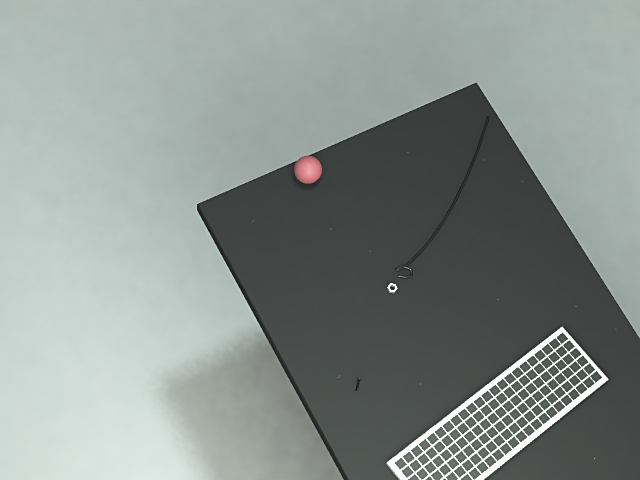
[request] what is distance of the keyboard at pixel <503, 414> to the camera
I need it in meters. Just the number.
[reply] 2.68
[request] Depth comparison between the surface at <238, 19> and the surface at <446, 457>: which is farther?
[reply] surface at <238, 19>
[request] Estimate depth: the ball at pixel <307, 169>. I need it in meters. Just the number.
[reply] 2.80
[request] So which is further, the surface at <528, 407> or the surface at <154, 127>?
[reply] surface at <154, 127>
